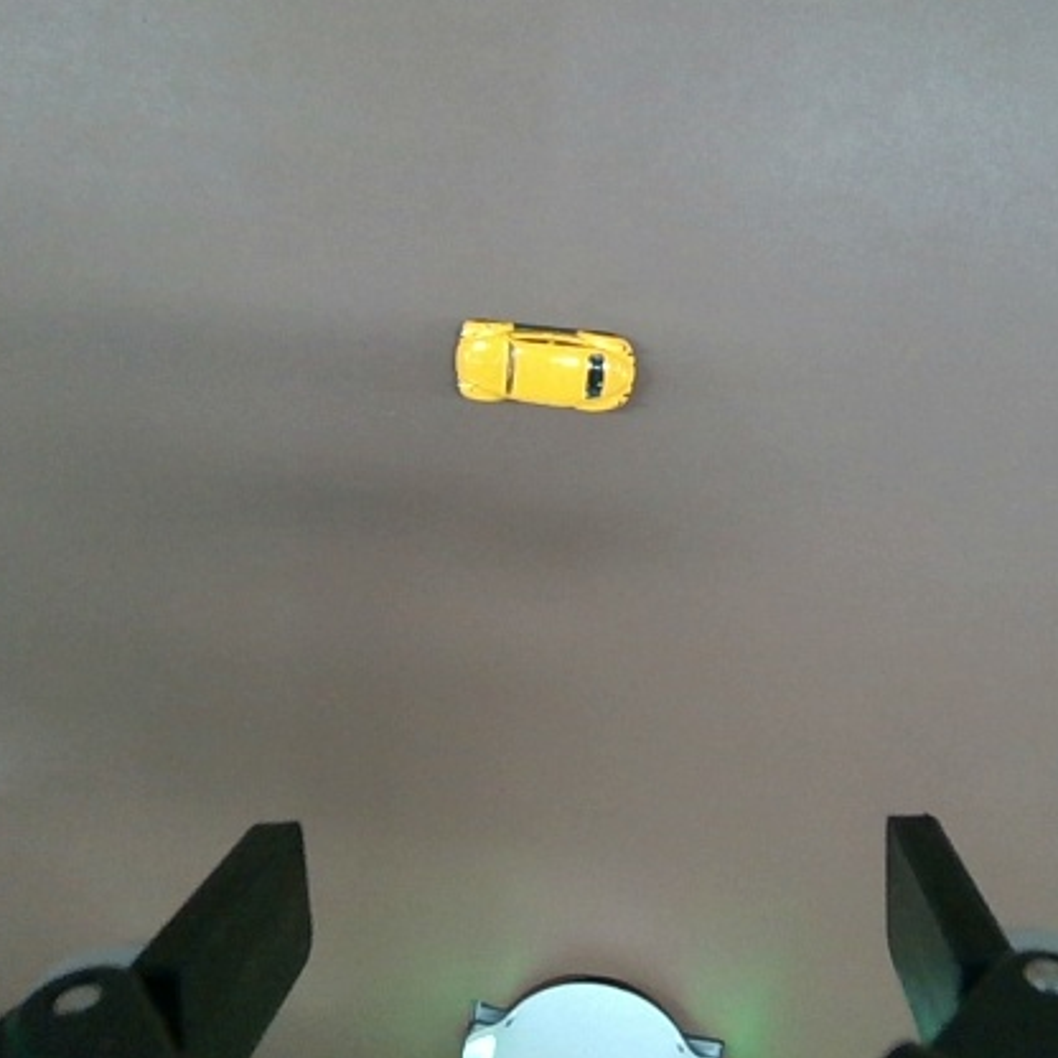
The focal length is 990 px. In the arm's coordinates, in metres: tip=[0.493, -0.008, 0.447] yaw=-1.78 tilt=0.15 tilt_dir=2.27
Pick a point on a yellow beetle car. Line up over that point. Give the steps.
Yellow beetle car: at (509, 362)
Where the gripper would land: (706, 403)
Offset right in the image ~ -0.109 m
Offset up in the image ~ 0.030 m
Image right, in the arm's axes = (cos(yaw), sin(yaw)) = (cos(-1.78), sin(-1.78)) = (-0.208, -0.978)
Image up, in the arm's axes = (-sin(yaw), cos(yaw)) = (0.978, -0.208)
Move = offset right * image right + offset up * image up = -0.109 * (-0.208, -0.978) + 0.030 * (0.978, -0.208) = (0.052, 0.100) m
Target = tip + move = (0.493, -0.008) + (0.052, 0.100) = (0.545, 0.092) m
Distance to move = sqrt(0.052**2 + 0.100**2) = 0.113 m
Lined up before moving (within 0.02 m)? 0.113 >= 0.02, so no
